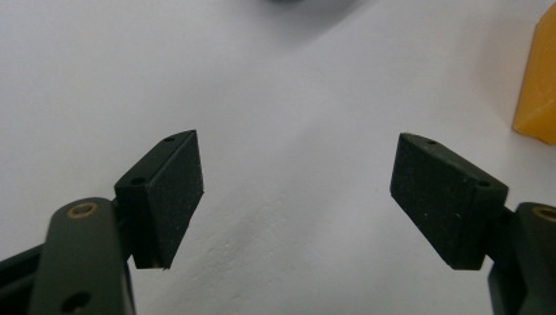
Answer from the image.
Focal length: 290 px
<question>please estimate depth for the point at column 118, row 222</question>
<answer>Looking through the camera, the point at column 118, row 222 is about 2.8 inches away.</answer>
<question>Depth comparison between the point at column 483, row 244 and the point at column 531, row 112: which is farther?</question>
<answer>Of the point at column 483, row 244 and the point at column 531, row 112, the one with the larger depth is the point at column 531, row 112.</answer>
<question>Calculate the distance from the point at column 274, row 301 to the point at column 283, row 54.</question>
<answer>The real-world distance between the point at column 274, row 301 and the point at column 283, row 54 is approximately 6.3 inches.</answer>
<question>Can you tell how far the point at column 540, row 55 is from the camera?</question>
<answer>The depth at the point at column 540, row 55 is 7.4 inches.</answer>
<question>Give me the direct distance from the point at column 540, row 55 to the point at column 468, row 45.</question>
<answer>From the point at column 540, row 55 to the point at column 468, row 45 it is 1.7 inches.</answer>
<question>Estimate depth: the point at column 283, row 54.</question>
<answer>By my estimate, the point at column 283, row 54 is 8.0 inches from the camera.</answer>
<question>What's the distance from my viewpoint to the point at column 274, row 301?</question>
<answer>The estimated depth of the point at column 274, row 301 from the camera is 5.7 inches.</answer>
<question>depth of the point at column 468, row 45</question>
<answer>The distance between the lens and the point at column 468, row 45 is 8.1 inches.</answer>
